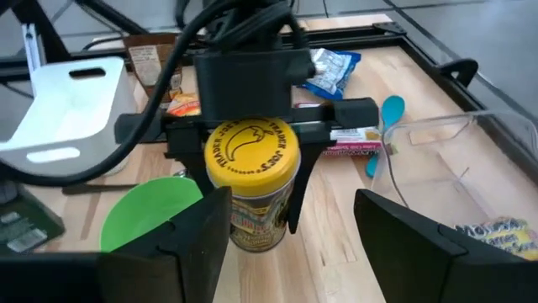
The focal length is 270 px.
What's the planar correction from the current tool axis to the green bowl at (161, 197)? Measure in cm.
14.4 cm left and 11.4 cm down.
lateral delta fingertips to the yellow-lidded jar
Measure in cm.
1.9 cm left.
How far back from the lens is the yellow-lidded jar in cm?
Roughly 13.9 cm.
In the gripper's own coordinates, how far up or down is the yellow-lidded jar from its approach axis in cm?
0.6 cm up.
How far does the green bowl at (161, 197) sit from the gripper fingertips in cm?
Roughly 27.2 cm.
